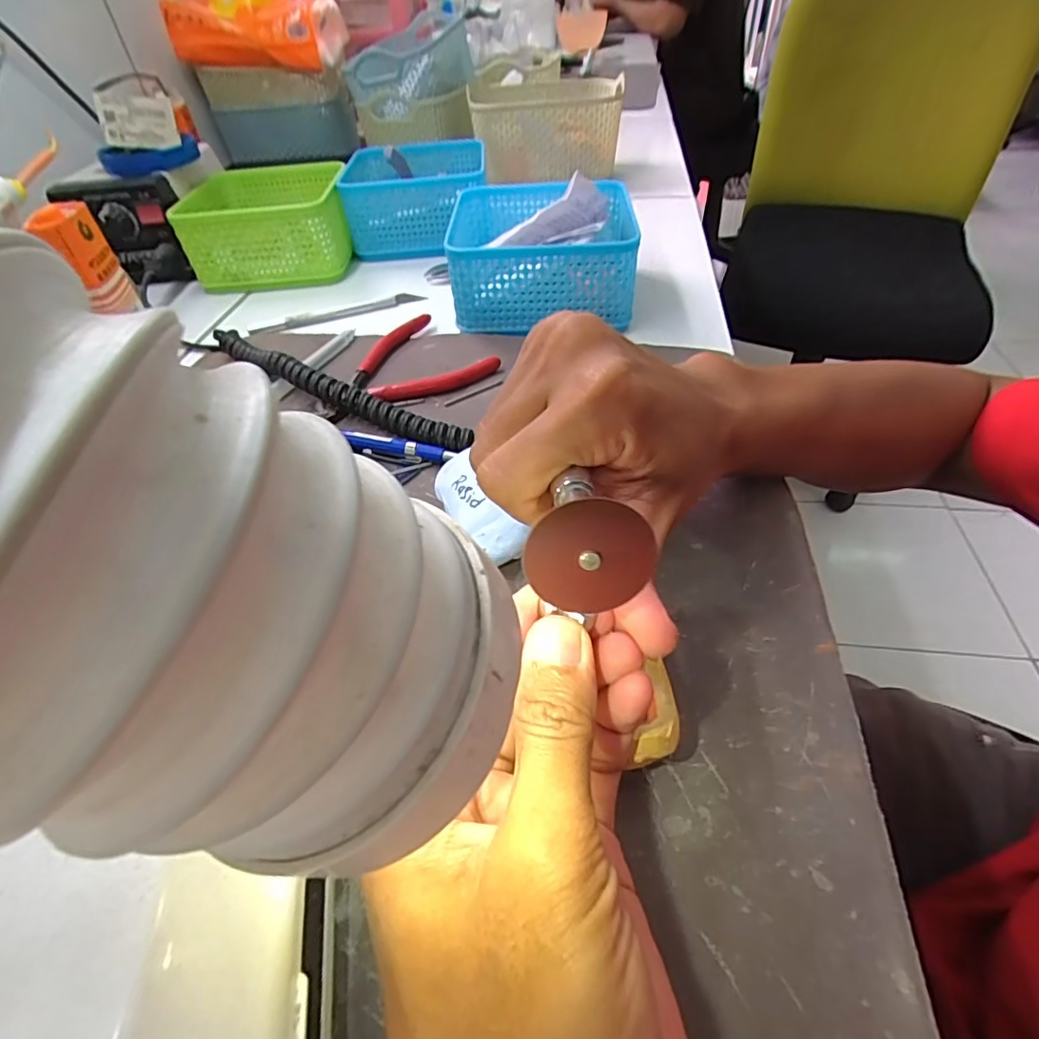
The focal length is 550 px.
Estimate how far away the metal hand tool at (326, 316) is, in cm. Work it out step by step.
Edge pixels: (247, 333), (420, 295)
True span parallel to the image plane ≈ 14.1 cm
Span in the image = sqrt((420 - 247)^2 + (333 - 295)^2) = 177 px
Distance = focal length * true span / span in the image = 550 * 14.1 / 177 = 43.8 cm
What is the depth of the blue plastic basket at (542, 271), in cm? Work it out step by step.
Edge pixels: (443, 244), (640, 244)
True span parallel to the image plane ≈ 14.6 cm
Span in the image = 640 - 443 = 197 px
Distance = focal length * true span / span in the image = 550 * 14.6 / 197 = 40.8 cm
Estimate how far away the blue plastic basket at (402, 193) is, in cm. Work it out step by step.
Edge pixels: (337, 182), (485, 181)
True span parallel to the image plane ≈ 14.2 cm
Span in the image = sqrt((485 - 337)^2 + (182 - 181)^2) = 148 px
Distance = focal length * true span / span in the image = 550 * 14.2 / 148 = 52.8 cm
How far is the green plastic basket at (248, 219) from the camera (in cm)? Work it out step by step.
Edge pixels: (170, 226), (348, 226)
True span parallel to the image plane ≈ 16.0 cm
Span in the image = 348 - 170 = 178 px
Distance = focal length * true span / span in the image = 550 * 16.0 / 178 = 49.4 cm
